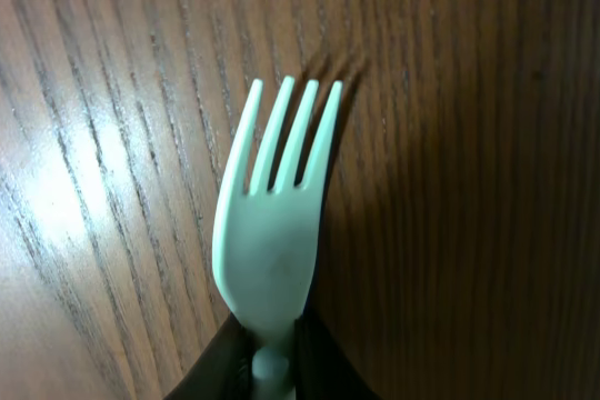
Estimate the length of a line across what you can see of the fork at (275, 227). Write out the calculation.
Real span ≈ 2.3 cm
Endpoints: (216, 218), (317, 234)
Span in pixels = √((317 - 216)² + (234 - 218)²) = 102 px
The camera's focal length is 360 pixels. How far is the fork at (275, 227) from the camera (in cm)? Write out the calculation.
Depth = focal length · real span / span in pixels = 360 · 2.3 / 102 = 8.1 cm
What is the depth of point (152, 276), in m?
0.090
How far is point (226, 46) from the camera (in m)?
0.073
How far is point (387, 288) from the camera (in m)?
0.092
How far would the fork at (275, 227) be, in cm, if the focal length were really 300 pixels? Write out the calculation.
Depth = focal length · real span / span in pixels = 300 · 2.3 / 102 = 6.8 cm
